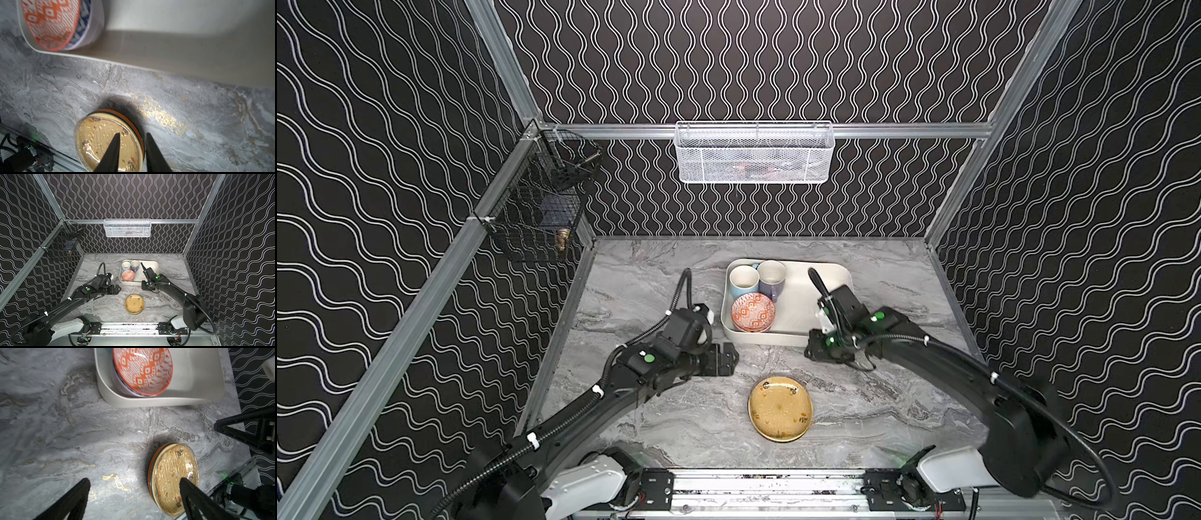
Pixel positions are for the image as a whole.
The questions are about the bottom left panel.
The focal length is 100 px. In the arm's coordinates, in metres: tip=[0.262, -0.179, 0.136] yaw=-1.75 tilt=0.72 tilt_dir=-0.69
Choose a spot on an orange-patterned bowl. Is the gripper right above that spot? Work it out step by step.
Orange-patterned bowl: at (142, 369)
Spot straight below the gripper: (111, 461)
Error right in the image ≈ 0.056 m
Error up in the image ≈ 0.192 m
Image right, in the arm's axes = (cos(yaw), sin(yaw)) = (cos(-1.75), sin(-1.75)) = (-0.178, -0.984)
Image up, in the arm's axes = (-sin(yaw), cos(yaw)) = (0.984, -0.178)
Move = error right × image right + error up × image up = 0.056 × (-0.178, -0.984) + 0.192 × (0.984, -0.178) = (0.179, -0.089) m
Goal = tip + move = (0.262, -0.179) + (0.179, -0.089) = (0.441, -0.268) m
Length of the move = √(0.179² + (-0.089)²) = 0.200 m
Lined up (within 0.02 m)? 0.200 ≥ 0.02, so no
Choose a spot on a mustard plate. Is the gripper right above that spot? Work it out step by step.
Mustard plate: at (171, 474)
Spot straight below the gripper: (111, 461)
Error right in the image ≈ 0.147 m
Error up in the image ≈ -0.036 m
Image right, in the arm's axes = (cos(yaw), sin(yaw)) = (cos(-1.75), sin(-1.75)) = (-0.178, -0.984)
Image up, in the arm's axes = (-sin(yaw), cos(yaw)) = (0.984, -0.178)
Move = error right × image right + error up × image up = 0.147 × (-0.178, -0.984) + (-0.036) × (0.984, -0.178) = (-0.062, -0.138) m
Goal = tip + move = (0.262, -0.179) + (-0.062, -0.138) = (0.200, -0.317) m
Length of the move = √((-0.062)² + (-0.138)²) = 0.151 m
Lined up (within 0.02 m)? 0.151 ≥ 0.02, so no
